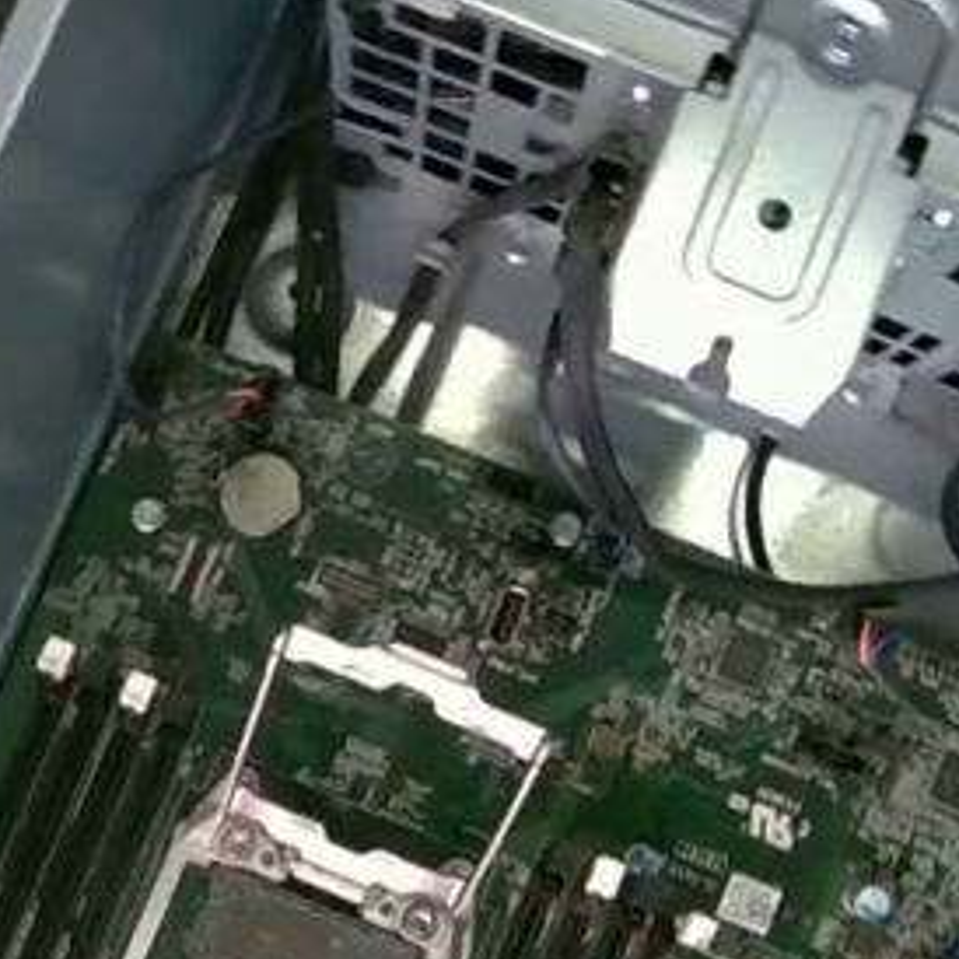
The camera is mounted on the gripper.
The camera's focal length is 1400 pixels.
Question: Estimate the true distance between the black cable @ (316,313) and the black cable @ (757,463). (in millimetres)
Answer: roughly 115mm

